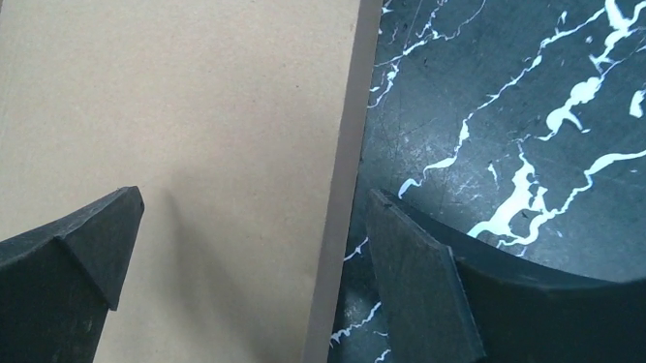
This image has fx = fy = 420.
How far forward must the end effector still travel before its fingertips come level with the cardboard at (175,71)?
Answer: About 5.5 cm.
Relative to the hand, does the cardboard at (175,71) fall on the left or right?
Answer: Left.
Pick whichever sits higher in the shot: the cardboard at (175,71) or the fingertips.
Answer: The cardboard at (175,71).
